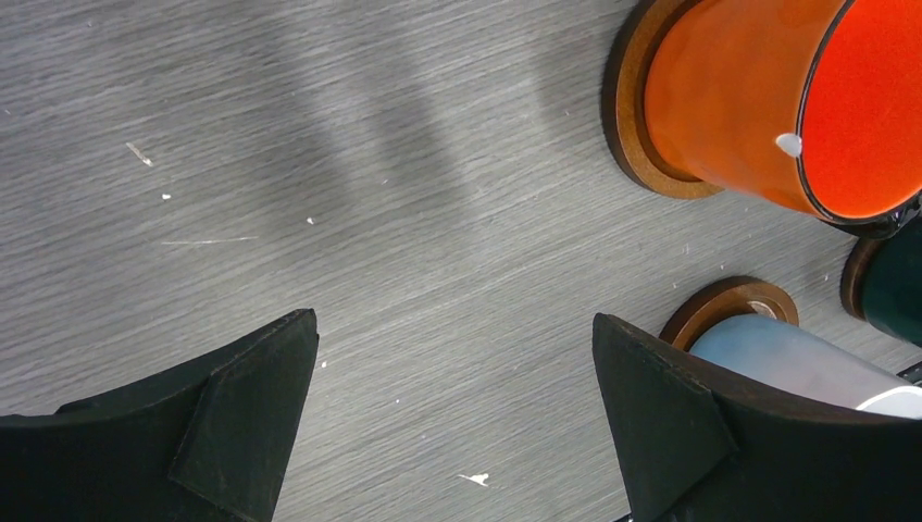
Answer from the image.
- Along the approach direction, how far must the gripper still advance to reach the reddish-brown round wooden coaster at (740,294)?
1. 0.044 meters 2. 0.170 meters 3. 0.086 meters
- 3
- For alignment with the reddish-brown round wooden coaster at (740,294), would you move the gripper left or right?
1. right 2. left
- 1
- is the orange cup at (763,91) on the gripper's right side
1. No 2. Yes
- 2
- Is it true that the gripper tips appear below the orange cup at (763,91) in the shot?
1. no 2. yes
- 2
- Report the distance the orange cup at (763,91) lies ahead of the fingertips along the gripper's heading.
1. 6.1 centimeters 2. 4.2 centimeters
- 1
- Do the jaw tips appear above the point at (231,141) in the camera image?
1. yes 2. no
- 2
